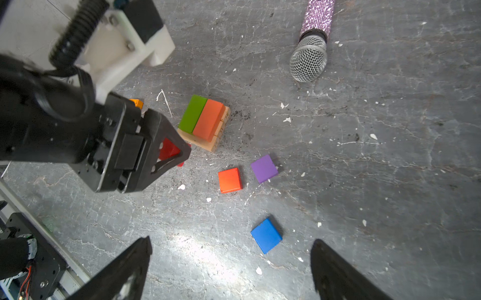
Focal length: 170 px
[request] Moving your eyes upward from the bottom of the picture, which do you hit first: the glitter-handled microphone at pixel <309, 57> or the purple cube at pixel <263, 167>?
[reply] the purple cube
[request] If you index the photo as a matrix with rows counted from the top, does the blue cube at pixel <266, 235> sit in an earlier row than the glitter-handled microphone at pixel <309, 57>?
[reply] no
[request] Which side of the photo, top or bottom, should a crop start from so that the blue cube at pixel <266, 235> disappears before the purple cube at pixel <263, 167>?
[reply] bottom
